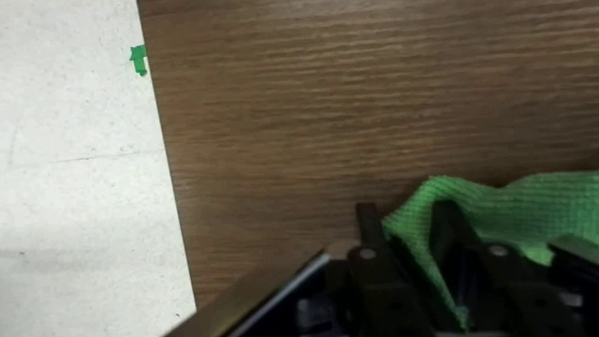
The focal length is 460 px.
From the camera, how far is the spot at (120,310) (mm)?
About 1150 millimetres from the camera.
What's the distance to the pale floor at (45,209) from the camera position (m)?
That's 1.131 metres.
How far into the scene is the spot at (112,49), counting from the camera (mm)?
981 millimetres, roughly.
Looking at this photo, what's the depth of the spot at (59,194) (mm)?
Roughly 1111 millimetres.
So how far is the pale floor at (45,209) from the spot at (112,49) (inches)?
16.9 inches or so.
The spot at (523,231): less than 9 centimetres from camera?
no
